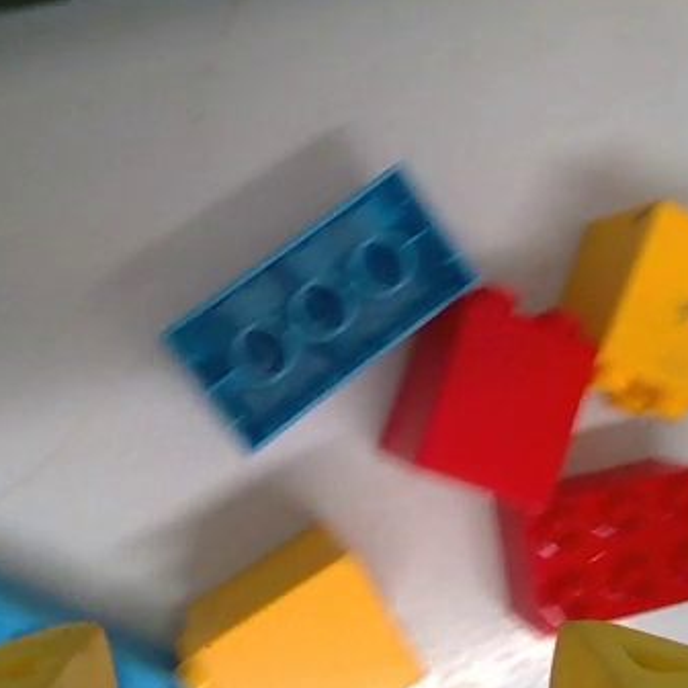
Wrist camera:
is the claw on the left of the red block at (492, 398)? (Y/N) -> Y
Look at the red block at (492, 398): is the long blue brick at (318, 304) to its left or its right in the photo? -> left
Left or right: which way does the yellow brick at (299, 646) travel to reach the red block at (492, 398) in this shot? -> right
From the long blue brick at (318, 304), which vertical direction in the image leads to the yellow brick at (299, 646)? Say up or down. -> down
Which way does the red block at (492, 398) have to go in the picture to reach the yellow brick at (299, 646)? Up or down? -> down
